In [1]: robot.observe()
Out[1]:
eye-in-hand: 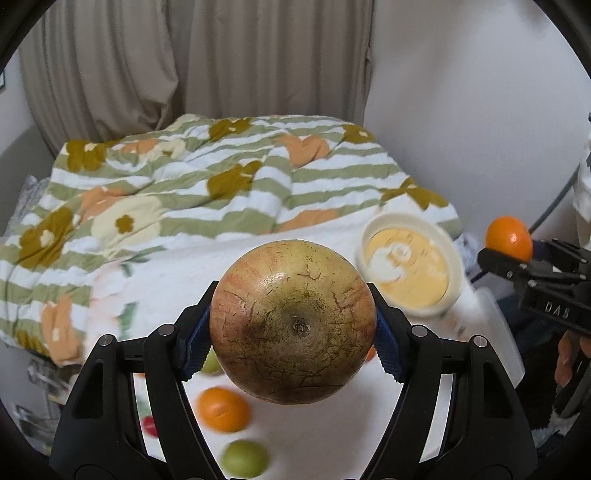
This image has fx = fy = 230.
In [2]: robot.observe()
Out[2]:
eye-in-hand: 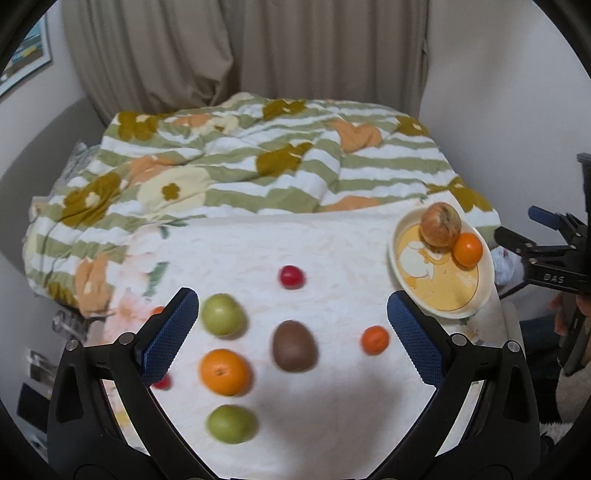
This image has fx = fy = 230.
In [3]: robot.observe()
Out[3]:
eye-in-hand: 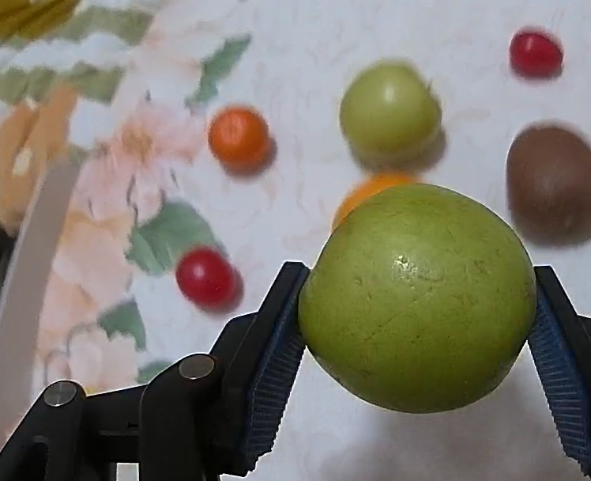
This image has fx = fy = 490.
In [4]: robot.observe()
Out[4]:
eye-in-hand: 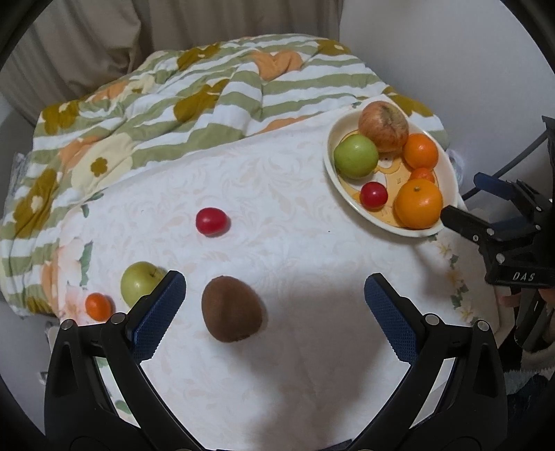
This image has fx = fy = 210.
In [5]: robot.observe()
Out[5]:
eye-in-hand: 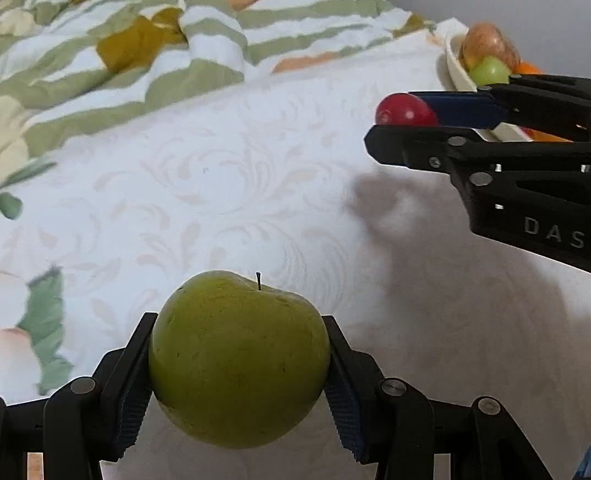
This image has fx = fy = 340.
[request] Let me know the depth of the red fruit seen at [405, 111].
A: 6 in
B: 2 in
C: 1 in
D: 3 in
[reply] A
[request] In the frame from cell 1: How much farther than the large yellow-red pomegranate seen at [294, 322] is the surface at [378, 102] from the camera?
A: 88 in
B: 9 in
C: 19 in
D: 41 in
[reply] D
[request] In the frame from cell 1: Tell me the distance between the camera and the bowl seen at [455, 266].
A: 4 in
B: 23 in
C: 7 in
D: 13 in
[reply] D
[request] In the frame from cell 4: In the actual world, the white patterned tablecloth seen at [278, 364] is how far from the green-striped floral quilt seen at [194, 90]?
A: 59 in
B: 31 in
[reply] B
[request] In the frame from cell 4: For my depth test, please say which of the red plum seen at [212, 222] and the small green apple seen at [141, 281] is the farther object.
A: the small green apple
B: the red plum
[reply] B
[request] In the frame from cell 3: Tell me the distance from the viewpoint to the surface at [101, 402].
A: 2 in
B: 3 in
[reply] B
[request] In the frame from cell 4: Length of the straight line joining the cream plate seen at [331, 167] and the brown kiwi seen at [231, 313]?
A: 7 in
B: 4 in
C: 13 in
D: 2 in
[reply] A
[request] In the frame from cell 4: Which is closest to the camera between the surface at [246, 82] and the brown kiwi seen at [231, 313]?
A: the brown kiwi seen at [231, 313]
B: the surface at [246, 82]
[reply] A
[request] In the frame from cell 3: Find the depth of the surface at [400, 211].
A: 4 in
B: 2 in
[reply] A
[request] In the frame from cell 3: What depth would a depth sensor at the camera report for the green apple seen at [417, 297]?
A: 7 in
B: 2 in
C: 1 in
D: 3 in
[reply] D
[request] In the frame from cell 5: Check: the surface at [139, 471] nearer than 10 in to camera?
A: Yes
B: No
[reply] A
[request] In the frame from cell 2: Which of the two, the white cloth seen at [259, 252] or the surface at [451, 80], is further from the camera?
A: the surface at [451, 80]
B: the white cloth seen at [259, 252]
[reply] A
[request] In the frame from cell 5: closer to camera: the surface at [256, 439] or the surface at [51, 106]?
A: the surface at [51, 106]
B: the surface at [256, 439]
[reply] B
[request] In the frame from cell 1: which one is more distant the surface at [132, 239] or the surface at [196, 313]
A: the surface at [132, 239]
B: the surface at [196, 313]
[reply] A
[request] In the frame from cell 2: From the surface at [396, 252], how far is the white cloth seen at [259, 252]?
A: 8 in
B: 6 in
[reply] A
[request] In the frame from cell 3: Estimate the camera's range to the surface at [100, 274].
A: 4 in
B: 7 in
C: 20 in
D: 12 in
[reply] D
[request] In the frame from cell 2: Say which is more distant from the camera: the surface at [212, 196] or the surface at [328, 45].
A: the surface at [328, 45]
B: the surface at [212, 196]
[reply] A
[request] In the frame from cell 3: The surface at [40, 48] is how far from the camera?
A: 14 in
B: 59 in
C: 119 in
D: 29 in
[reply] D
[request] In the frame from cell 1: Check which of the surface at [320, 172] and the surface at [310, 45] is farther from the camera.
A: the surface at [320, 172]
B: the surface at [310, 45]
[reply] B
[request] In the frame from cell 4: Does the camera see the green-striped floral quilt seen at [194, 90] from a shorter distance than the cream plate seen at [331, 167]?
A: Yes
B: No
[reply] B
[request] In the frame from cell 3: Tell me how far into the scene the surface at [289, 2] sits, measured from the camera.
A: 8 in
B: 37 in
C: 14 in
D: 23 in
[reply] C
